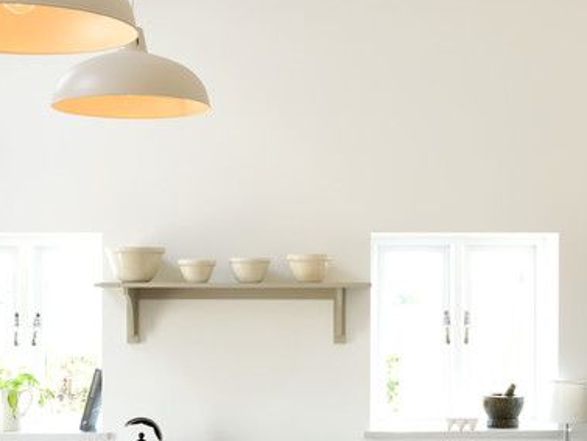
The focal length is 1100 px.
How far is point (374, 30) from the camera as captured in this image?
4.46m

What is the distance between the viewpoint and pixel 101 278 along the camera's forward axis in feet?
14.8

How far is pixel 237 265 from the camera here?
13.8ft

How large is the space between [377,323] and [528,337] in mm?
649

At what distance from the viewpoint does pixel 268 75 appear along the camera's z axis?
4437 mm

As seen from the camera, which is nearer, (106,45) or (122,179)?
(106,45)

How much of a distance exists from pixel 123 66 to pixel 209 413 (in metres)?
2.39

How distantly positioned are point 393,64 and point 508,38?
18.8 inches

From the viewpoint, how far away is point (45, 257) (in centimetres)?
463

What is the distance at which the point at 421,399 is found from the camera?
453 centimetres

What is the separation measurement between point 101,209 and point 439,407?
160cm

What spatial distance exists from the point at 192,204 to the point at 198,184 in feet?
0.28

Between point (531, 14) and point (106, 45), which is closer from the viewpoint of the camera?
point (106, 45)

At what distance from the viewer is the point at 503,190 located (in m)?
4.39

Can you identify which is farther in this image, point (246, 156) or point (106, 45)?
point (246, 156)

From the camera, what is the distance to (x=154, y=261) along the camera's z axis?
4.22 m

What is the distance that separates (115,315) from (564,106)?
1982 millimetres

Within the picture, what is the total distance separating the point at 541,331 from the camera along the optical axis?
14.9ft

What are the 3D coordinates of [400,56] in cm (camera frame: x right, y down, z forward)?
(43, -65, 445)

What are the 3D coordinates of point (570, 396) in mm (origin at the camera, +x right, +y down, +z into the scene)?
(1076, 681, 4166)

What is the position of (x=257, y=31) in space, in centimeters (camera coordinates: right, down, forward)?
(-14, -74, 446)
